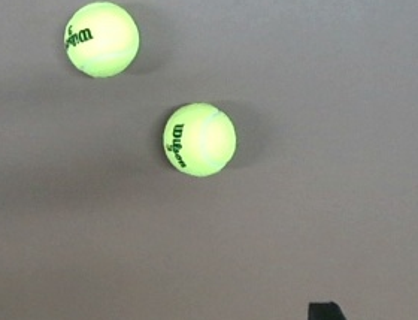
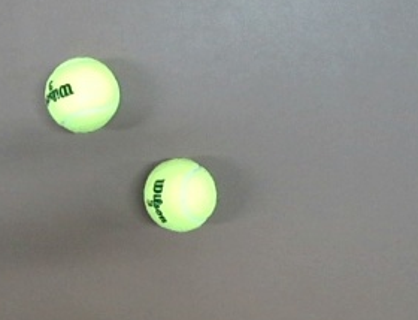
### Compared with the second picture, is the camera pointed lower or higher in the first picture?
lower

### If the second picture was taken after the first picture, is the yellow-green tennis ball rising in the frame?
no

